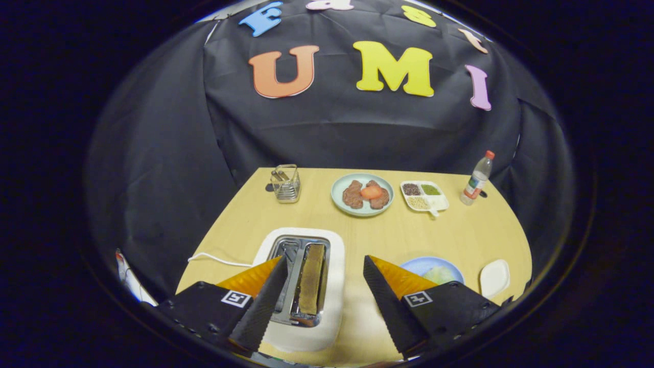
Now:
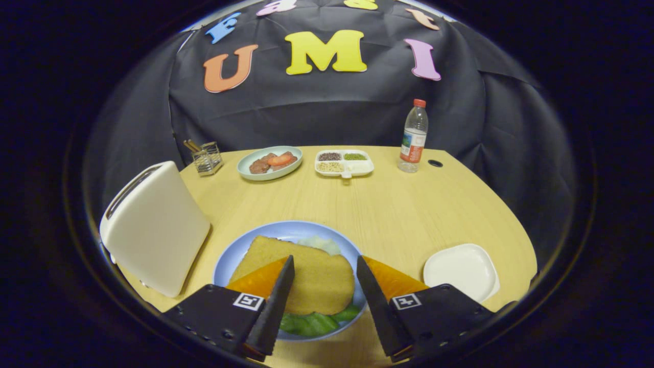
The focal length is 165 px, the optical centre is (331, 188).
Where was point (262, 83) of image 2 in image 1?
[328, 94]
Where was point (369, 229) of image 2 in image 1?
[454, 256]
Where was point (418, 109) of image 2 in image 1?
[487, 158]
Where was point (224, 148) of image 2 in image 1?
[282, 162]
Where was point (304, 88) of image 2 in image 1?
[374, 107]
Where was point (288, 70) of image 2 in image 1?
[358, 85]
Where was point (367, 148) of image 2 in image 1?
[434, 178]
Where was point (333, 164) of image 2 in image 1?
[418, 199]
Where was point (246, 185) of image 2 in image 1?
[349, 220]
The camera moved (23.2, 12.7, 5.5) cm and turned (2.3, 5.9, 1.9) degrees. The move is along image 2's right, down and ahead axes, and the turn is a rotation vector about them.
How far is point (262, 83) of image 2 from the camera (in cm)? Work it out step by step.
Match in image 1: (328, 94)
Lens distortion: too large to triangulate
Depth by eye ≈ 54.9 cm
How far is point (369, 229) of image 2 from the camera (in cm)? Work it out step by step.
Match in image 1: (454, 256)
Lens distortion: too large to triangulate
Depth by eye ≈ 26.6 cm
